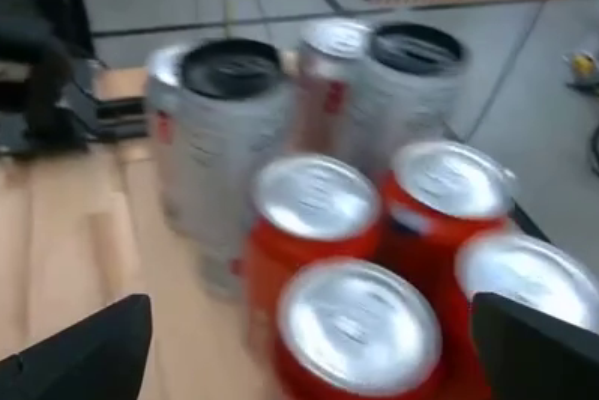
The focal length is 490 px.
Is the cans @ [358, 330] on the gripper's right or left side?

right

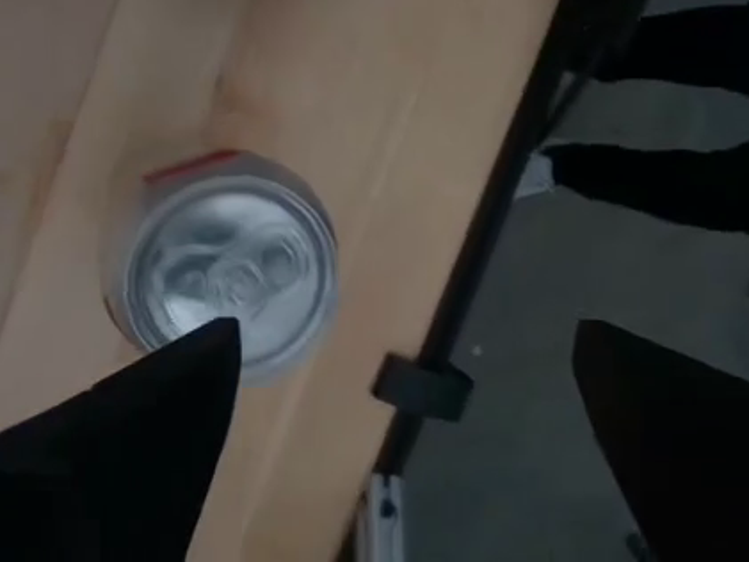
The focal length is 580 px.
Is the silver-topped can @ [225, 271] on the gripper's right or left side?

left

